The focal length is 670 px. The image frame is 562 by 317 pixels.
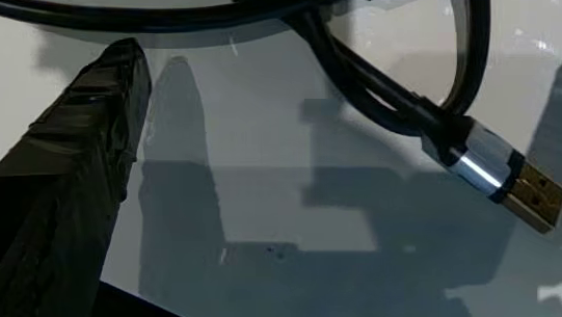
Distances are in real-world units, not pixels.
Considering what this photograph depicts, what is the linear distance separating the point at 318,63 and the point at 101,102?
54mm

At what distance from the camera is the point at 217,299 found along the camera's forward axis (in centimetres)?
15.8

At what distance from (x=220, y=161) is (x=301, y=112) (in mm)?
21

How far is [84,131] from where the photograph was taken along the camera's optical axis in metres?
0.102

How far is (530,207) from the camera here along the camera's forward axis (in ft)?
0.460

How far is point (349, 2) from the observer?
0.144 meters

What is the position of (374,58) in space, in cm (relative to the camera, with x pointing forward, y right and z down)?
(14.7, 2.1, -2.2)

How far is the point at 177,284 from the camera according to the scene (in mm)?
157

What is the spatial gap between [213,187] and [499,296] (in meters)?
0.072

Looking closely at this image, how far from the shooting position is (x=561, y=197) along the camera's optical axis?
0.468 feet

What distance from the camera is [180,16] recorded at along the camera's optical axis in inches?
5.28

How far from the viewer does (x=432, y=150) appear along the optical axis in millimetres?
147

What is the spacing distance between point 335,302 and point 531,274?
0.047 metres

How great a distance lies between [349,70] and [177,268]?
60mm

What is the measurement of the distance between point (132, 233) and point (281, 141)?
0.039 m

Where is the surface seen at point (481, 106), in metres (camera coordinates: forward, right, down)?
(0.149, 0.046, -0.012)

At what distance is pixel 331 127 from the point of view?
15.0cm

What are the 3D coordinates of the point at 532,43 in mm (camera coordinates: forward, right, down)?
(146, 57, -26)
